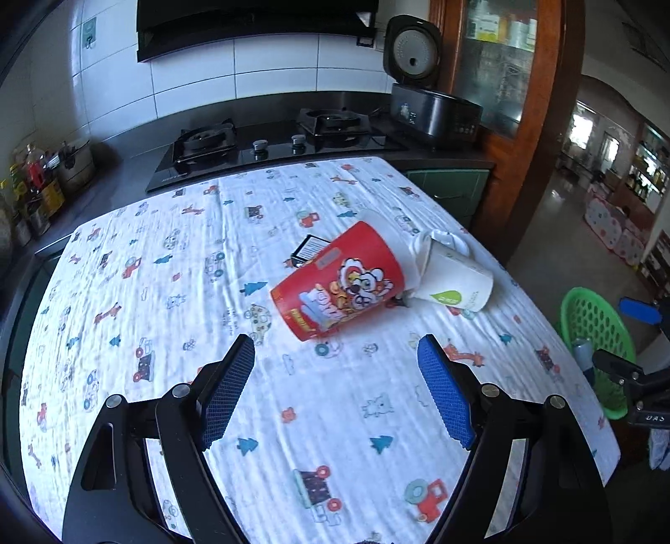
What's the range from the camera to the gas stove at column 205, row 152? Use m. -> around 0.608 m
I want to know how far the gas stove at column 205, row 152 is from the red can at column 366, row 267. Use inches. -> around 25.8 in
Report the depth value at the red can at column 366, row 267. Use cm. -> around 20.3 cm
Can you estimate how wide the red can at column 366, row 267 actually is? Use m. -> around 0.062 m
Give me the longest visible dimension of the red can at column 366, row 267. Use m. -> around 0.115 m
